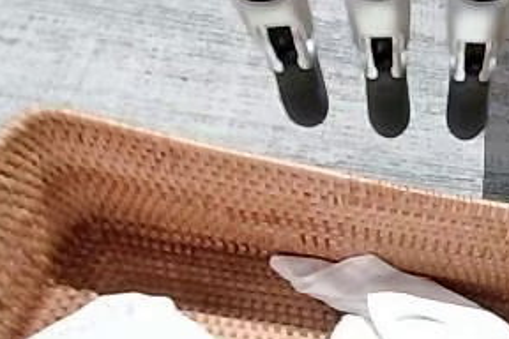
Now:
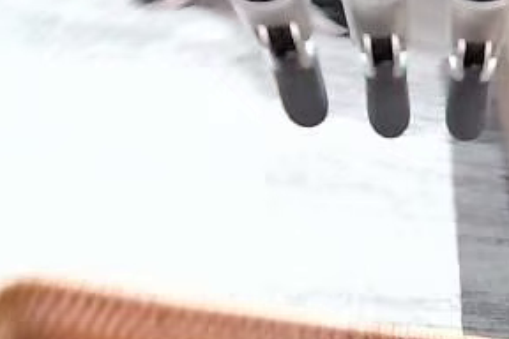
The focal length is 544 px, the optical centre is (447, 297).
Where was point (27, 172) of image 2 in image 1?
[64, 26]
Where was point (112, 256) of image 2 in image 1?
[146, 115]
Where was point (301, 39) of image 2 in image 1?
on the gripper
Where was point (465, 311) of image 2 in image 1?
[490, 191]
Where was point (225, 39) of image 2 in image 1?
out of view
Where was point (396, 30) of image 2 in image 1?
on the gripper
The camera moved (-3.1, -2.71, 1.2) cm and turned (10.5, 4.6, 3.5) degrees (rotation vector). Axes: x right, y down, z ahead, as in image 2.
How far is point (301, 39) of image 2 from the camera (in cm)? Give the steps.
Same point in image 1: it moves with the camera, so can't triangulate
Depth by eye ~ 13.8 cm
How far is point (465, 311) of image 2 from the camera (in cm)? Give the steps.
Same point in image 1: (490, 191)
Lens distortion: small
Corrected for the turn = (490, 191) rotated by (-10.5, -4.6, -3.5) degrees = (442, 291)
Disparity in x = 442 - 465 = -23 px
Pixels from centre = 442 - 447 = -5 px
Depth = (focal length * move right - pixels from centre * move ahead) / disparity = (544 * (-3.1) - (-5) * 1.2) / (-23) = (-1686.4 - (-6)) / (-23) = -1680.4 / (-23) = 73.1 cm
